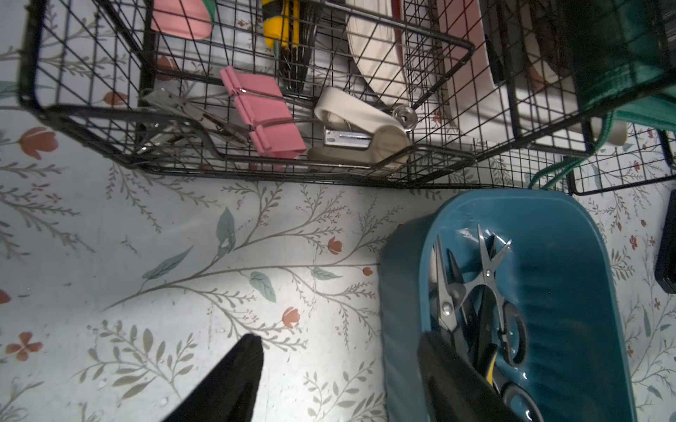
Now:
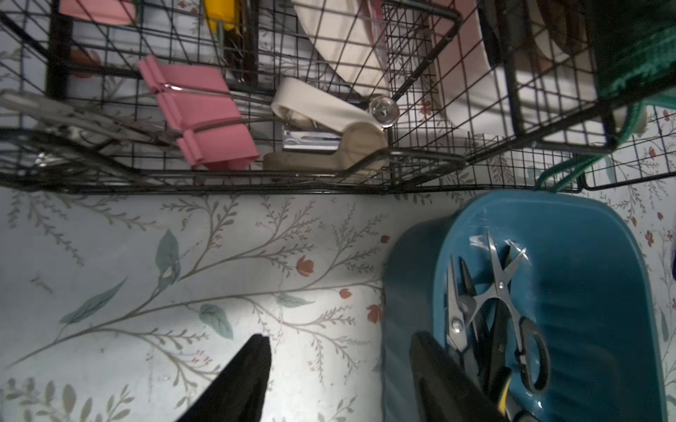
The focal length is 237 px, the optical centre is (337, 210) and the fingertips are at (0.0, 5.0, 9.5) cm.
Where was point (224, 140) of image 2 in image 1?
[281, 135]
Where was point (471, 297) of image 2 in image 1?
[462, 284]
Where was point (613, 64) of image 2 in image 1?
[589, 87]
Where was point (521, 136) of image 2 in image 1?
[519, 138]
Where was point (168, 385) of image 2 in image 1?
[223, 337]
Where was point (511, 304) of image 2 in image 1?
[496, 290]
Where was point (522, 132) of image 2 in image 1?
[520, 136]
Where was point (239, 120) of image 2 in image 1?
[293, 120]
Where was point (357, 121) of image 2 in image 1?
[386, 125]
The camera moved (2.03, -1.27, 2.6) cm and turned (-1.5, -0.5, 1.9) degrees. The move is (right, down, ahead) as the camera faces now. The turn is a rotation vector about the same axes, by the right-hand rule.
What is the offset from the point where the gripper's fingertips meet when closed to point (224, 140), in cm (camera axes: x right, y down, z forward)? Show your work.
Match in image 1: (281, 135)
Lens distortion: small
Without the rotation = (281, 135) rotated by (1.5, 0.5, -1.9) degrees = (280, 130)
Shift in x = 280 - 224 = 56 px
Pixels from centre = 280 - 337 = -57 px
Depth = (focal length × move right - pixels from centre × move ahead) / shift = (237 × 2.03 - (-57) × 2.6) / 56 = (481.11 - (-148.2)) / 56 = 629.31 / 56 = 11.2 cm
Right of the camera ≈ -5.4 cm
Down from the camera ≈ -3.1 cm
Offset = (right, down, depth) - fingertips = (-5.4, -3.1, 11.2) - (0.0, 5.0, 9.5) = (-5.4, -8.1, 1.7) cm
If I closed now, would that point be between the fingertips? no
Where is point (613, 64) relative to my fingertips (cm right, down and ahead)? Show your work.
Match in image 1: (589, 87)
Lens distortion: small
Without the rotation = (589, 87) rotated by (1.5, 0.5, -1.9) degrees = (593, 69)
Shift in x = 593 - 613 = -20 px
Pixels from centre = 593 - 337 = 256 px
Depth = (focal length × move right - pixels from centre × move ahead) / shift = (237 × 2.03 - 256 × 2.6) / (-20) = (481.11 - 665.6) / (-20) = -184.49 / (-20) = 9.2 cm
Right of the camera ≈ 10.7 cm
Down from the camera ≈ -5.4 cm
Offset = (right, down, depth) - fingertips = (10.7, -5.4, 9.2) - (0.0, 5.0, 9.5) = (10.7, -10.4, -0.3) cm
If I closed now, would that point be between the fingertips? no
